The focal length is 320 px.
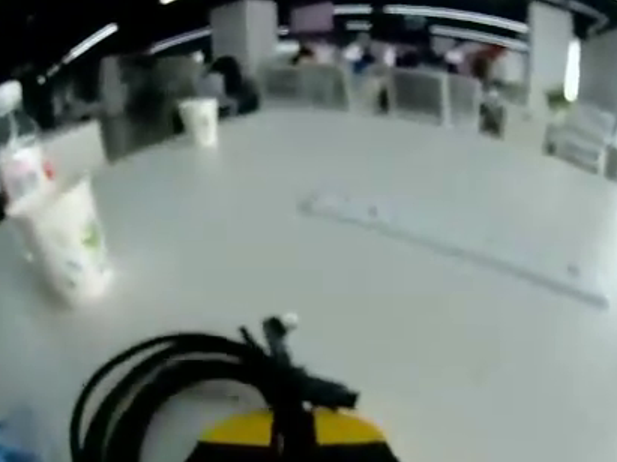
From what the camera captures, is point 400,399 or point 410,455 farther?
point 400,399

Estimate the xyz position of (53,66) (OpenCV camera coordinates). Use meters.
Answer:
(-3.652, -2.622, 3.119)

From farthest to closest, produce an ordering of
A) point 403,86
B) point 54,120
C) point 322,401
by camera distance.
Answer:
point 54,120 → point 403,86 → point 322,401

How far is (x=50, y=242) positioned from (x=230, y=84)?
301.5 cm

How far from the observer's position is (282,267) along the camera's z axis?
222mm

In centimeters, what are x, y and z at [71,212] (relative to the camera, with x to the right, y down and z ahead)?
(-14.9, -1.7, 16.2)

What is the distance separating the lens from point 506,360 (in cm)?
14.4

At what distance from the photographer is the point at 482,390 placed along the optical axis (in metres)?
0.13

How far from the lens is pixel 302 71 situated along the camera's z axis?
2.28 meters

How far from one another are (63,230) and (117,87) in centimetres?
523.4

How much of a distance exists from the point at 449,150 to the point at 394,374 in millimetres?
472

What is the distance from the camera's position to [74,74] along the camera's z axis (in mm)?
3431

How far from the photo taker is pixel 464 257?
9.13 inches

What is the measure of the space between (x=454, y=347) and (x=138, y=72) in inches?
212.39

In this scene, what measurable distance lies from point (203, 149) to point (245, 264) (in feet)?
1.24

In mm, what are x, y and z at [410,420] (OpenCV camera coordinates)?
(47, 83, 119)

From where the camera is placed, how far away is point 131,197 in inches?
14.09

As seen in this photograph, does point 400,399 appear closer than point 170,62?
Yes

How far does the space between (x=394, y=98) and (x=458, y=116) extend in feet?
1.75

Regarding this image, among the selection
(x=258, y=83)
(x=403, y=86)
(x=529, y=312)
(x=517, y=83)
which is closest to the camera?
(x=529, y=312)

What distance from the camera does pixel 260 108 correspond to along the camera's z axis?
269.1 centimetres

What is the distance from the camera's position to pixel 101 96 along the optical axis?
384.2 cm

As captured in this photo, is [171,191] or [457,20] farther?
[457,20]
